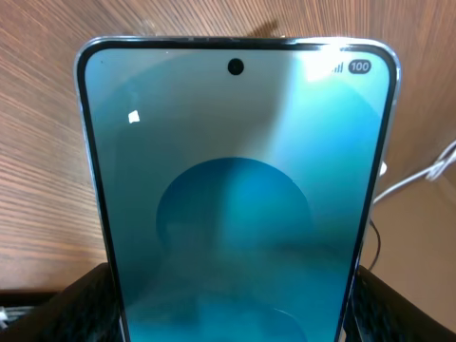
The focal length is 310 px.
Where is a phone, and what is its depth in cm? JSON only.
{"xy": [237, 123], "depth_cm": 7.0}
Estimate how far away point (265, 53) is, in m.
0.065
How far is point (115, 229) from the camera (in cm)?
8.3
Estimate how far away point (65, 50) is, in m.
0.170
